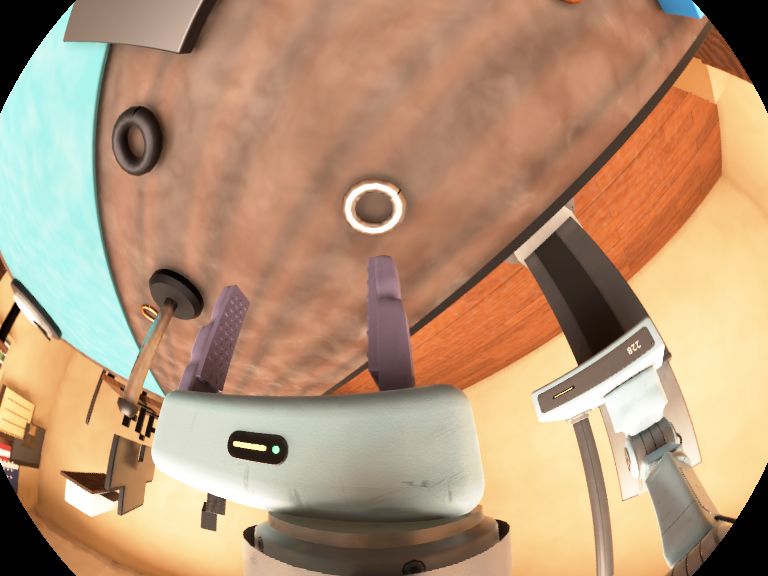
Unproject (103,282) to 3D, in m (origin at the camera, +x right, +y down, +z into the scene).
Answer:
(-0.363, -0.007, 0.183)

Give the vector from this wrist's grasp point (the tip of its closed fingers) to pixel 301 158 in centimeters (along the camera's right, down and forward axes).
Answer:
(-4.5, -7.2, 2.0)

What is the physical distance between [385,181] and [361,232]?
0.04 metres

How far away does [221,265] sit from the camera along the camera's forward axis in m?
0.20

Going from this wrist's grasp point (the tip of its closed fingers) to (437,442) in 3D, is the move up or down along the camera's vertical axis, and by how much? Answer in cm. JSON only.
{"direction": "down", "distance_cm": 4.0}

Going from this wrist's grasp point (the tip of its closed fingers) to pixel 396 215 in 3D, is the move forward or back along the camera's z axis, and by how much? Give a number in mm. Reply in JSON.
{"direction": "forward", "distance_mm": 44}

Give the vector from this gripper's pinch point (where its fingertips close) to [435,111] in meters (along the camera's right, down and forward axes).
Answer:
(0.036, -0.094, 0.002)

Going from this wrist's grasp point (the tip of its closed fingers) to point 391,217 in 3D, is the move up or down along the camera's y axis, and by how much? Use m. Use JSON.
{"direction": "up", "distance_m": 0.039}

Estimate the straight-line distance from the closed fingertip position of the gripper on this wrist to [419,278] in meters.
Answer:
0.11

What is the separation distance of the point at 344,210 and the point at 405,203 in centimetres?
4.0

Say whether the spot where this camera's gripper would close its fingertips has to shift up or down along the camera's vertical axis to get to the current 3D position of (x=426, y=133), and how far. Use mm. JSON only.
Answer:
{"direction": "up", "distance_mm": 84}

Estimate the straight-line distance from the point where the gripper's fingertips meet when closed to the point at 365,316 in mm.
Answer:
141

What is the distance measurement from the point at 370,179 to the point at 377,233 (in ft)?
0.13

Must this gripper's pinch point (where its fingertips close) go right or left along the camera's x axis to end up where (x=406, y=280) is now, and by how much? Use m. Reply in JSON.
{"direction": "right", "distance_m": 0.026}

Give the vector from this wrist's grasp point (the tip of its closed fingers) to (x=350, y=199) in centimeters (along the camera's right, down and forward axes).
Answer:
(-1.5, -4.7, 3.4)

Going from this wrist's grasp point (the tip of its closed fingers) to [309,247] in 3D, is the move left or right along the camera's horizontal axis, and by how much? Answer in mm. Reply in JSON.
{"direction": "left", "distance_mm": 51}

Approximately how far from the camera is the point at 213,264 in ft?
0.64

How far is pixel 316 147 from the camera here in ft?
0.44

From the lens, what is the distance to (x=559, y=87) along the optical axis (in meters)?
0.10

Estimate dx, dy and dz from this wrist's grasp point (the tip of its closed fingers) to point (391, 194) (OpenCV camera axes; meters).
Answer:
(0.011, -0.050, 0.032)
